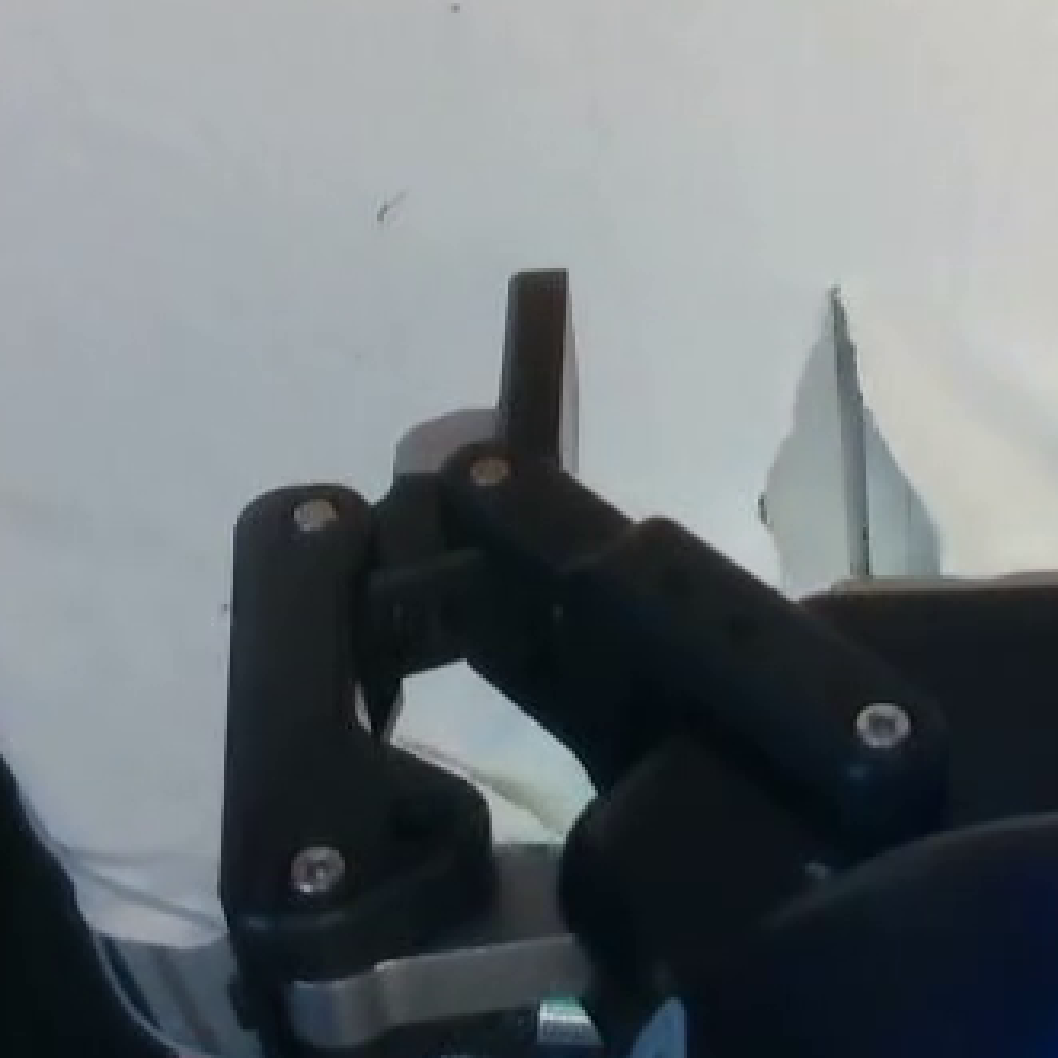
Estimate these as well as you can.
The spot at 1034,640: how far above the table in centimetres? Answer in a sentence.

The spot at 1034,640 is 43.8 centimetres above the table.

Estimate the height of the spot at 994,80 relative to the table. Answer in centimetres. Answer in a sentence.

The spot at 994,80 is 0.0 centimetres above the table.

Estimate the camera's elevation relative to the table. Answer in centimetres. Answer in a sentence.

The camera is 53.7 centimetres above the table.

